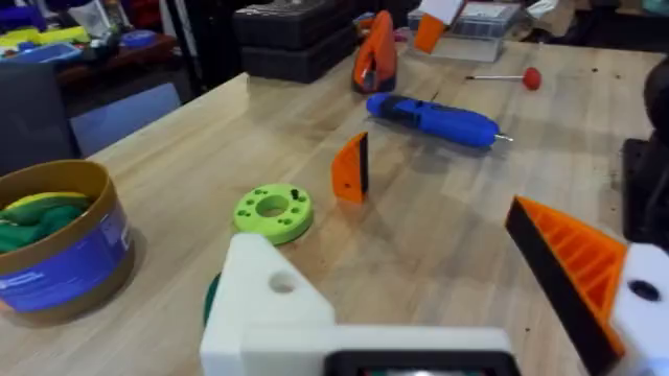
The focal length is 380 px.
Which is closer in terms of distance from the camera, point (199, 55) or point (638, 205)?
point (638, 205)

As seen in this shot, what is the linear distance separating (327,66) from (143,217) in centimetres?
49.2

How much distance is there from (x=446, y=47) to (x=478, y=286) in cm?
60.3

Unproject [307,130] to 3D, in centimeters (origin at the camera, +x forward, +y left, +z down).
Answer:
(60.8, 3.8, -9.9)

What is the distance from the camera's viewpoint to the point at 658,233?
0.368 meters

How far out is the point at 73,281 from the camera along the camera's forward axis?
32.7 centimetres

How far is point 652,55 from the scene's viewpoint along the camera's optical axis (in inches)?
29.01

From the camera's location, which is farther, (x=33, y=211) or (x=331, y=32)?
(x=331, y=32)

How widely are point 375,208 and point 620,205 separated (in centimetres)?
26.7

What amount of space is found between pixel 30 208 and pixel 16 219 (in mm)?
15

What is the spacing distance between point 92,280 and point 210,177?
21.4 centimetres

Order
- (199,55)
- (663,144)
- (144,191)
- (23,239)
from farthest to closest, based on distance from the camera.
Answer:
(199,55) → (144,191) → (663,144) → (23,239)

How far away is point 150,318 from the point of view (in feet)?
1.145

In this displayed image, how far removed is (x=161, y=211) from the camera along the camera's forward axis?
0.471m

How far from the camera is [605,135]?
531mm

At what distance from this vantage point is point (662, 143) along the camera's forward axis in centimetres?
38.3

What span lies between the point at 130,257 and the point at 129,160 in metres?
0.249

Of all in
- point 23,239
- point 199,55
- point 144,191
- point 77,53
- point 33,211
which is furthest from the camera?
point 199,55

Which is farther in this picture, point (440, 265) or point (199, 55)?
point (199, 55)

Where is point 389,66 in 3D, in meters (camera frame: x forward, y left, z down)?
(0.675, -0.103, -0.223)

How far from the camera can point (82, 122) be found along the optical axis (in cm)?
138.9

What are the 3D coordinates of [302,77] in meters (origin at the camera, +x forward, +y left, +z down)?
(0.752, 0.057, -0.226)

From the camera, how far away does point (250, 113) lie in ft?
2.211
